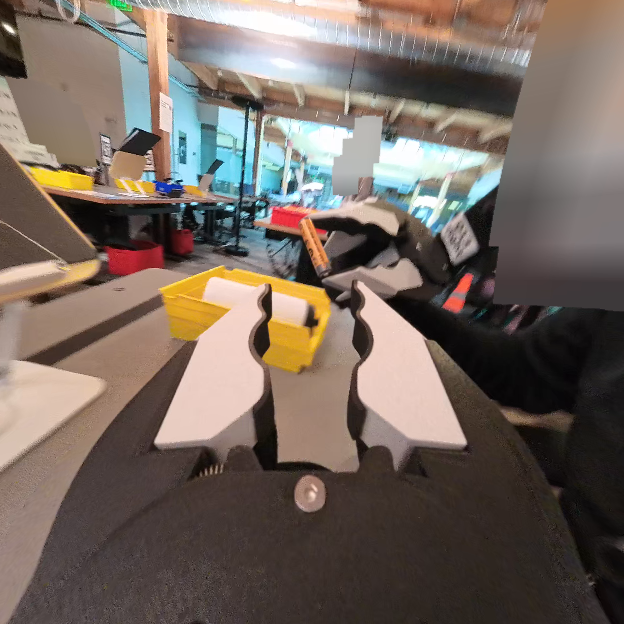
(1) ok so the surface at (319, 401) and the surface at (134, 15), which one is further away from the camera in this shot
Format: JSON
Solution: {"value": "surface at (134, 15)"}
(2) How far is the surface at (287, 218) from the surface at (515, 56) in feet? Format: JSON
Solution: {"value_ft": 11.0}
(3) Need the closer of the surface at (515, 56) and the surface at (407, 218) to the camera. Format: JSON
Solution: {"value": "surface at (407, 218)"}
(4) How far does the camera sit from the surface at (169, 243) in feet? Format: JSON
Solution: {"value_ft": 10.9}
